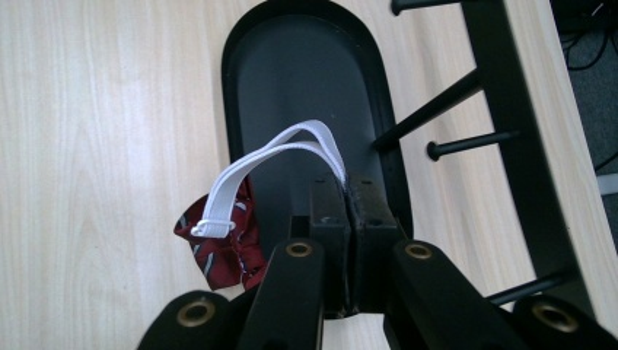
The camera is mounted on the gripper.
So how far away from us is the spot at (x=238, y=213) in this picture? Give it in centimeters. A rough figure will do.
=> 28 cm
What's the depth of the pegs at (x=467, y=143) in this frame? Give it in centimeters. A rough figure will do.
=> 14 cm
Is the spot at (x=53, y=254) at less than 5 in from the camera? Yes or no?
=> No
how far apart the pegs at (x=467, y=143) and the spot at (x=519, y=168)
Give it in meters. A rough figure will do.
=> 0.03 m
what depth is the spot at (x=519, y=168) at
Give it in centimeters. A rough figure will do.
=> 14 cm
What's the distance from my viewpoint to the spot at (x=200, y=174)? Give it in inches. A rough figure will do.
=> 12 in
